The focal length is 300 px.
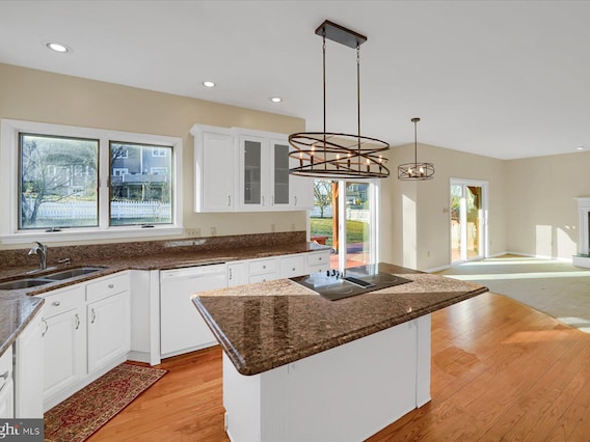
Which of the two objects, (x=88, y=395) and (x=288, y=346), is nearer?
(x=288, y=346)

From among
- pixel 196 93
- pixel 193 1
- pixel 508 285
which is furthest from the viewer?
pixel 508 285

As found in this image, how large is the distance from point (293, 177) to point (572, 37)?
2939 mm

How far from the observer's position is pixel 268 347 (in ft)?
4.01

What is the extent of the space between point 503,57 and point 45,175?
4436 mm

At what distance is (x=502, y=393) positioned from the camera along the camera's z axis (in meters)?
2.36

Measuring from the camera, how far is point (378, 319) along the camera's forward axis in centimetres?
150

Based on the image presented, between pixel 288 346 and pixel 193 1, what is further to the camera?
pixel 193 1

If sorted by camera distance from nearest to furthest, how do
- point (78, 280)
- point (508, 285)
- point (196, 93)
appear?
point (78, 280) < point (196, 93) < point (508, 285)

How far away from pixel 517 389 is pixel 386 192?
4.41 meters

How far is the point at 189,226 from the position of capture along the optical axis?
144 inches

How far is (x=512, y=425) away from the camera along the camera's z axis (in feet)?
6.63

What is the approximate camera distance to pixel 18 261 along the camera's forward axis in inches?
112

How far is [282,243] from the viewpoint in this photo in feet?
14.2

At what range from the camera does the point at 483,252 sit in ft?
25.6

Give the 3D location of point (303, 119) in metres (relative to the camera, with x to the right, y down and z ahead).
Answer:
(0.14, -1.49, 4.47)

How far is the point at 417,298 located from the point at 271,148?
2.64 metres

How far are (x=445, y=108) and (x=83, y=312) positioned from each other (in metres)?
4.54

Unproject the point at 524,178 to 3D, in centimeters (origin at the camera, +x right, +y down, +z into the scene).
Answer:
(607, -111, 787)

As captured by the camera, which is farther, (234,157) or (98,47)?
(234,157)

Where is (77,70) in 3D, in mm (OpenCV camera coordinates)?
(-2060, -1434, 2958)

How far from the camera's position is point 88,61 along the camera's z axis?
2797 mm

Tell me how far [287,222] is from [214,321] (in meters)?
2.92
